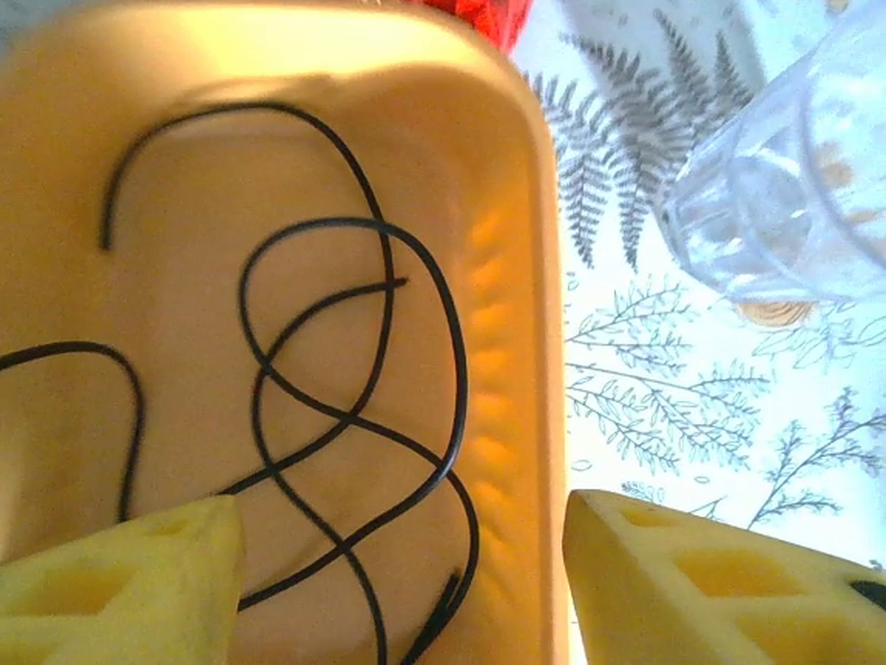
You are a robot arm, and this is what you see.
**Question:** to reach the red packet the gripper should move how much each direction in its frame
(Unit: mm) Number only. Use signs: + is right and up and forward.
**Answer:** 33, 72, 149

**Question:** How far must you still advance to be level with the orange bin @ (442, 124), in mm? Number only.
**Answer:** 148

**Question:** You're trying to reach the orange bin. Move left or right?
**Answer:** right

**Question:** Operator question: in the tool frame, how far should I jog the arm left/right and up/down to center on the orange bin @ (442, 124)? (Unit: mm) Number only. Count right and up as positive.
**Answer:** 16, 36

